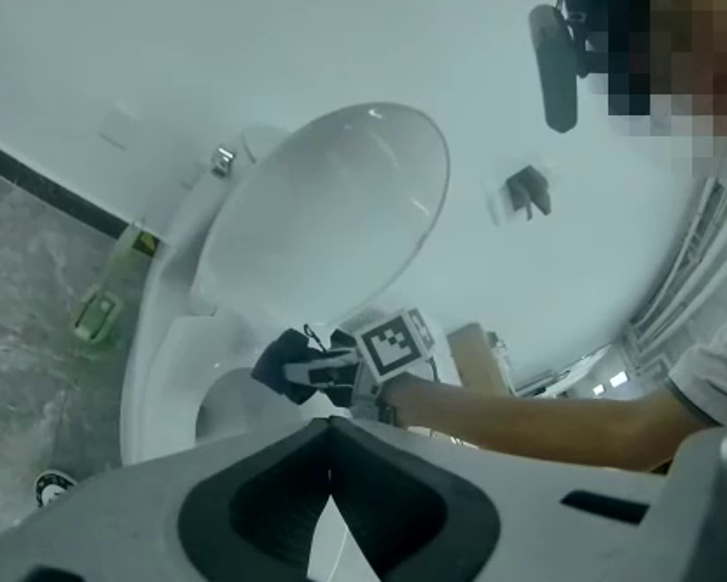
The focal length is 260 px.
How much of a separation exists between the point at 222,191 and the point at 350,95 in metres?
0.417

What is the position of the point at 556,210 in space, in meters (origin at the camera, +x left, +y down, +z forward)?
(-0.813, -0.326, 0.982)

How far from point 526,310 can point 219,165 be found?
1883 millimetres

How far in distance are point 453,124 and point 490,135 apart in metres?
0.131

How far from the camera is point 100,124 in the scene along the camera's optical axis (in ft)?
1.204

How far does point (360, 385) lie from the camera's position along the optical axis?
310 millimetres

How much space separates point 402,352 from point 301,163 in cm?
25.8

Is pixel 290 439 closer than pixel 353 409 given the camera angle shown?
Yes

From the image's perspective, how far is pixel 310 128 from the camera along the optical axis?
284 millimetres

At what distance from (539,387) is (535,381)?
0.103 metres

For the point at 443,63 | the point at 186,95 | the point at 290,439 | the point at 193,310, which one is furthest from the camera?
the point at 443,63

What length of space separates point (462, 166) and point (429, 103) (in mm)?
229

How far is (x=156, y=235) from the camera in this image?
25.20 inches

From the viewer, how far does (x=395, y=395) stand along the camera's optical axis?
0.317 meters

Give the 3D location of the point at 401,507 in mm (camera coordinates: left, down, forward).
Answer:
(-14, 66, 69)

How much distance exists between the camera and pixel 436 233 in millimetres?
937

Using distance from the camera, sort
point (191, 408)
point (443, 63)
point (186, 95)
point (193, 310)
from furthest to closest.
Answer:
point (443, 63)
point (186, 95)
point (193, 310)
point (191, 408)

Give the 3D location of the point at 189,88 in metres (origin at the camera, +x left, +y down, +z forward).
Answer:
(0.354, -0.439, 0.402)

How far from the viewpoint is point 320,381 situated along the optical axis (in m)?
0.324

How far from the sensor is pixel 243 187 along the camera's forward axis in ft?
0.968

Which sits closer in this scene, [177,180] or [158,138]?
[158,138]

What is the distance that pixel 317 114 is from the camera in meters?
0.537

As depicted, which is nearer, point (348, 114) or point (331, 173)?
point (348, 114)
